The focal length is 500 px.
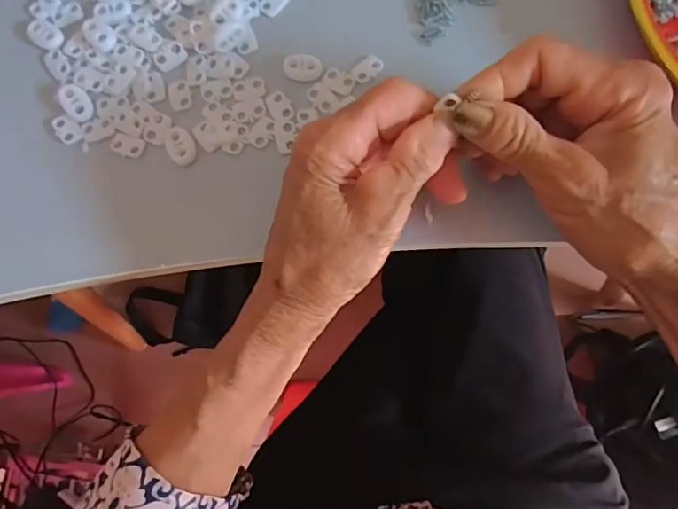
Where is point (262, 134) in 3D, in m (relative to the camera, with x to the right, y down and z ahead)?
(-0.043, -0.067, 0.281)

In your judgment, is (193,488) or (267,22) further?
(267,22)

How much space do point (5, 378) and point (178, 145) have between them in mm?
811

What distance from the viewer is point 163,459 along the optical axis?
238mm

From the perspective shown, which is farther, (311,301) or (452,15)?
(452,15)

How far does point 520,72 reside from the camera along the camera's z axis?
0.688 ft

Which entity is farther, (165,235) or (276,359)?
(165,235)

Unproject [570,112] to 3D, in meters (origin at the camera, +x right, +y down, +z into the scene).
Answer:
(0.098, -0.060, 0.212)

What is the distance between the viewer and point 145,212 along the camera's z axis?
0.278 metres

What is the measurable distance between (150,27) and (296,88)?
0.095 m

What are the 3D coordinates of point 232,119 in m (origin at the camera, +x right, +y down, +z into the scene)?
(-0.060, -0.076, 0.281)

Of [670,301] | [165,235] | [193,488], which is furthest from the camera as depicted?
[165,235]

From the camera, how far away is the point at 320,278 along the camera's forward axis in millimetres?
211

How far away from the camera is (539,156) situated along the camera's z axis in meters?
0.206

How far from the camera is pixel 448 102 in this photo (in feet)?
0.710

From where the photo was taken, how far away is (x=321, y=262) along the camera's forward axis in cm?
20.9

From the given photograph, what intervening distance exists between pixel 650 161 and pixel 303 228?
0.459 ft

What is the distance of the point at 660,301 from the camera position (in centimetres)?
22.1

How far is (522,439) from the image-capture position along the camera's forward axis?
1.201 ft

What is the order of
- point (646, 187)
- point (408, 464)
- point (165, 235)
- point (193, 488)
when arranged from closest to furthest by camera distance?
point (646, 187) → point (193, 488) → point (165, 235) → point (408, 464)

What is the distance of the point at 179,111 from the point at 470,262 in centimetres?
25.3

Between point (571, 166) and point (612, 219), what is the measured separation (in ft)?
0.088

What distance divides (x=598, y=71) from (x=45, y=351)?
0.998 m
